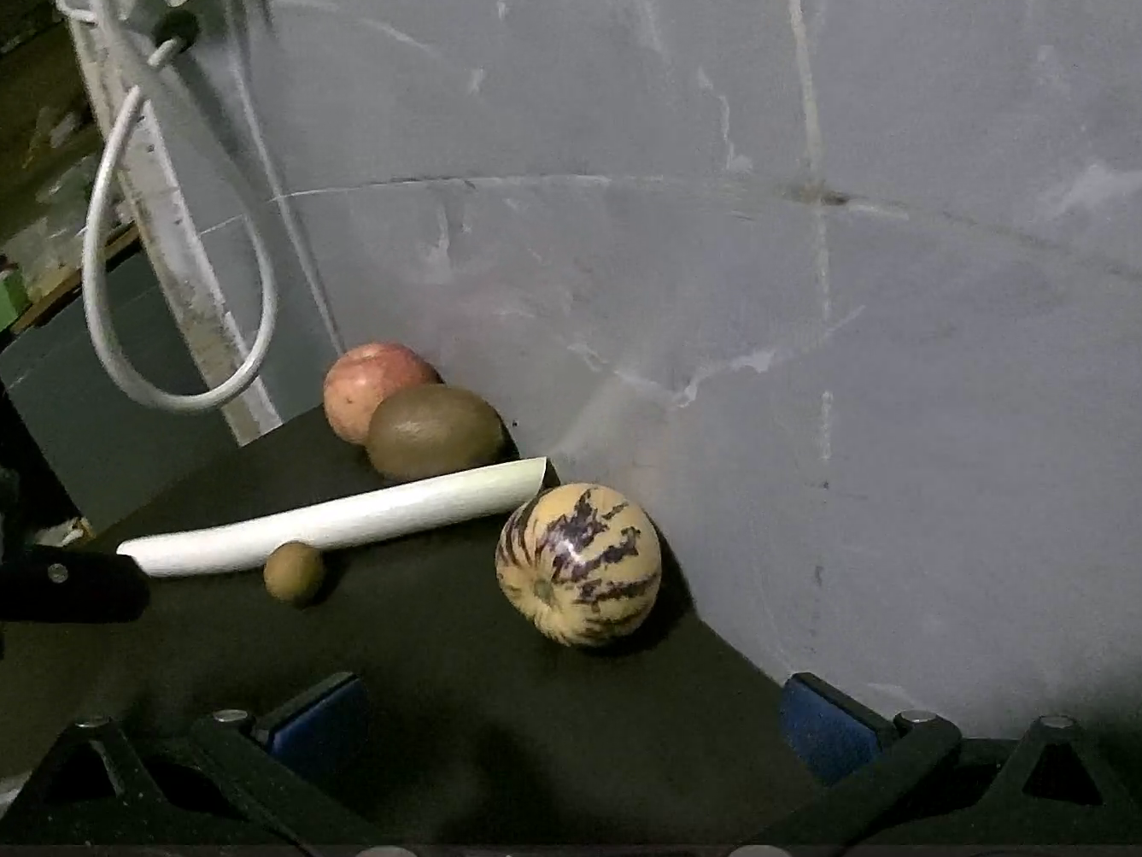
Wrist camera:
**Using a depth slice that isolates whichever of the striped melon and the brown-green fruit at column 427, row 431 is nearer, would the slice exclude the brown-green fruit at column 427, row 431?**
yes

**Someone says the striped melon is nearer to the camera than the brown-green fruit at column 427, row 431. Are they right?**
yes

